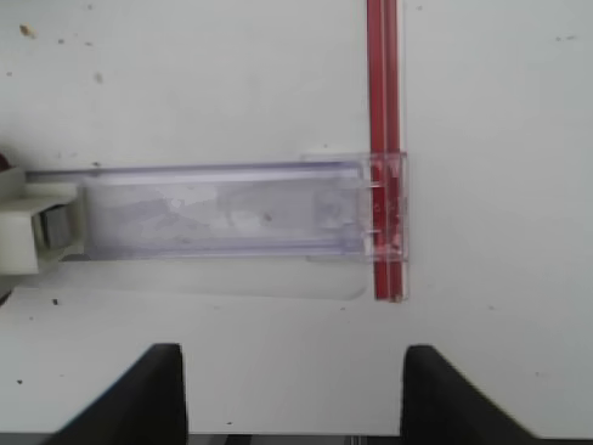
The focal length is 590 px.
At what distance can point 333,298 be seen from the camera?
0.219 meters

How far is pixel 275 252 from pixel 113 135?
0.234 feet

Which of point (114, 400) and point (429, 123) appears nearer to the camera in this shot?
point (114, 400)

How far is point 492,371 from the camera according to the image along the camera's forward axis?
221 millimetres

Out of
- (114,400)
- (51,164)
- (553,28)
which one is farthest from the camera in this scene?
(51,164)

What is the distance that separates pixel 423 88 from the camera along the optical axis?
200 millimetres

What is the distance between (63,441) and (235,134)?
140mm

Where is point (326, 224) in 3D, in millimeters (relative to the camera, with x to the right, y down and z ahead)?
(11, 1, 212)

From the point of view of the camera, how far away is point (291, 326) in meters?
0.223

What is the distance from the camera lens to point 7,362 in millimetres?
237

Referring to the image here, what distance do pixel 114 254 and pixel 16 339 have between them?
0.056 meters

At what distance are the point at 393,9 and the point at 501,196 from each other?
0.239ft

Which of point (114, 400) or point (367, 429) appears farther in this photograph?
point (367, 429)

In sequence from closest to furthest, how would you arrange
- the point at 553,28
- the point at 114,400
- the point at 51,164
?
the point at 114,400 < the point at 553,28 < the point at 51,164

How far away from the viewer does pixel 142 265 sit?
22.3 centimetres

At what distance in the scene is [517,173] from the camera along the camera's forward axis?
0.203 metres

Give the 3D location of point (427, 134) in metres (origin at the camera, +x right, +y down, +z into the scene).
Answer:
(0.045, -0.030, 0.203)

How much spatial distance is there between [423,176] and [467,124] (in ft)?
0.074

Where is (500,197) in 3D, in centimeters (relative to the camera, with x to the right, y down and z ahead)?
(7.0, -0.9, 20.6)

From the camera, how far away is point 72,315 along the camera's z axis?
230 millimetres

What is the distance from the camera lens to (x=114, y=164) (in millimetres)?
214

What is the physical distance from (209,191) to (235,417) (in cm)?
9.1

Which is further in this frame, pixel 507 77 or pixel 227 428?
pixel 227 428
